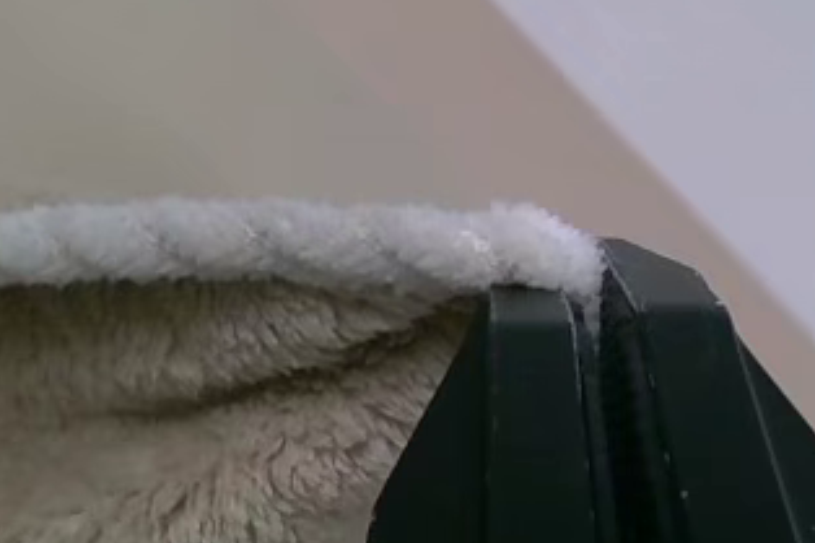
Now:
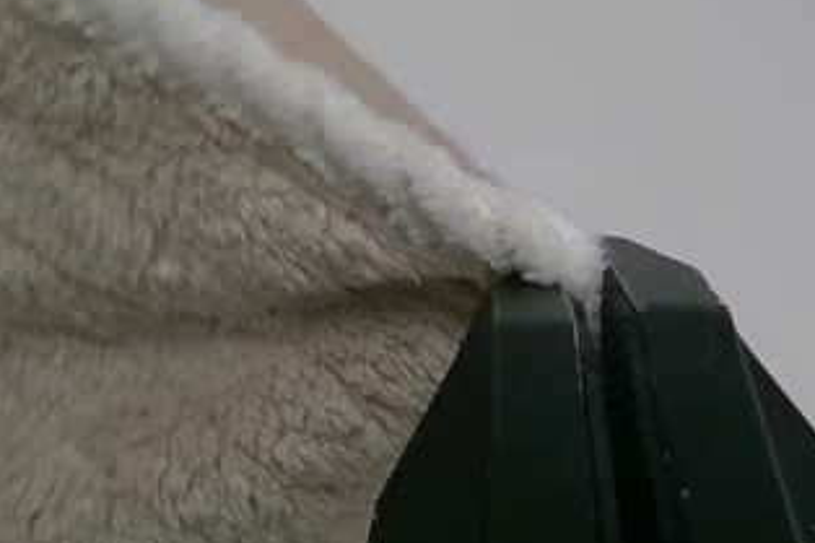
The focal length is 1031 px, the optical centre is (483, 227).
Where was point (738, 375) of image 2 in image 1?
on the gripper
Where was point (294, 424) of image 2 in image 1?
moved
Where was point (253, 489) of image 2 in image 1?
moved
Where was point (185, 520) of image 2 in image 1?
moved
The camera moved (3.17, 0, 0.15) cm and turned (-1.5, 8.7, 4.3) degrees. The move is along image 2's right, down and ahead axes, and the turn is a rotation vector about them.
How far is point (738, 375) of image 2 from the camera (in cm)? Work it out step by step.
Same point in image 1: it moves with the camera, so can't triangulate
Depth ≈ 7.4 cm
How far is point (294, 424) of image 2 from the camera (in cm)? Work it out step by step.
Same point in image 1: it moved, so can't triangulate
Depth ≈ 9.2 cm
